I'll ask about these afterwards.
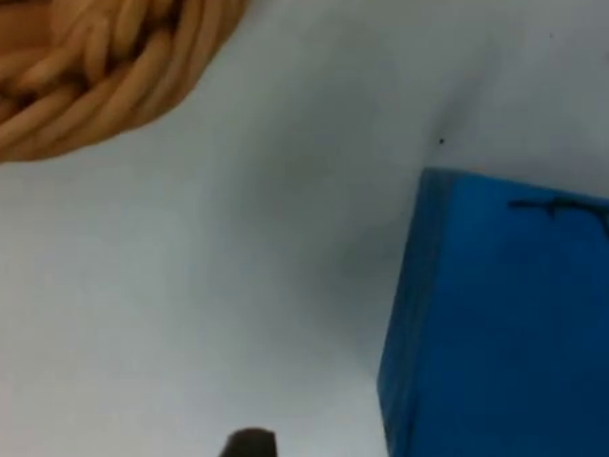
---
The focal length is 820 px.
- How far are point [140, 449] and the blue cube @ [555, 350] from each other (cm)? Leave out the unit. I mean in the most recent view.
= 9.7
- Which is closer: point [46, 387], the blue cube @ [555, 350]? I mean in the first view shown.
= blue cube @ [555, 350]
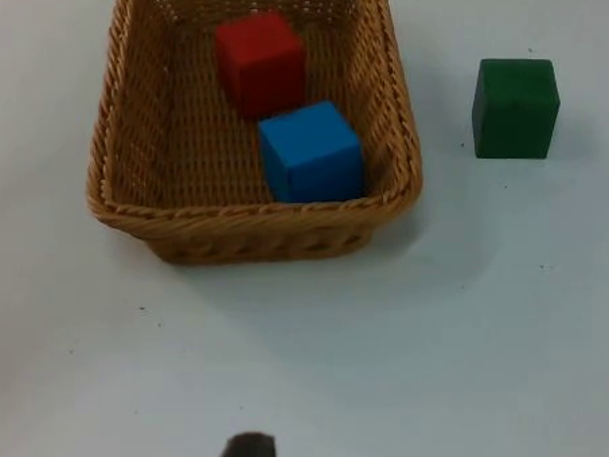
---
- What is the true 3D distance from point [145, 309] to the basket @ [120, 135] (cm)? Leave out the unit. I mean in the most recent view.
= 11.1
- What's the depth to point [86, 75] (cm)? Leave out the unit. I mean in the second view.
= 65.0
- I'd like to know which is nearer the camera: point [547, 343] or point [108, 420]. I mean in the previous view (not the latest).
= point [547, 343]
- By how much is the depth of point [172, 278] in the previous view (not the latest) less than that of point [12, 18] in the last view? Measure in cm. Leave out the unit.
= 52.7
